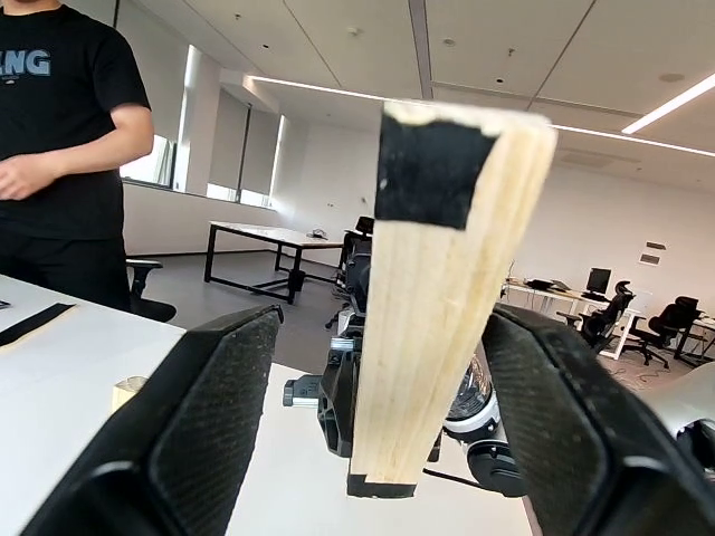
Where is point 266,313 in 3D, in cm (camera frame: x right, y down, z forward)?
(-2.8, 0.6, 9.3)

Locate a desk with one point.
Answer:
(267,238)

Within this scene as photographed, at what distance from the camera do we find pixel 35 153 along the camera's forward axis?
887mm

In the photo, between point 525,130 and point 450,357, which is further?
point 450,357

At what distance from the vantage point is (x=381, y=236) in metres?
0.068

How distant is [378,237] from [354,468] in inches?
3.61

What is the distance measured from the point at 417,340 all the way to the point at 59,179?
1.236 meters

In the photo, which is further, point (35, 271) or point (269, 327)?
point (35, 271)

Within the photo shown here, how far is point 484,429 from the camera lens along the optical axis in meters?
0.286

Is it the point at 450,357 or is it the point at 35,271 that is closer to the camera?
the point at 450,357

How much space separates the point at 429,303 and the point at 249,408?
0.049m

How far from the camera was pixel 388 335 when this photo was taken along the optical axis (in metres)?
0.081

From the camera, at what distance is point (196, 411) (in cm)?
5.8

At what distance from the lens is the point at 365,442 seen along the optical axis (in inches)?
4.33

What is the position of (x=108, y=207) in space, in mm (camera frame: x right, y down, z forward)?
(-769, -247, 1004)

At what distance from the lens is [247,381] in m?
0.079

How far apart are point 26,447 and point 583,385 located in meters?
0.607

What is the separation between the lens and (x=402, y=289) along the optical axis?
73 mm
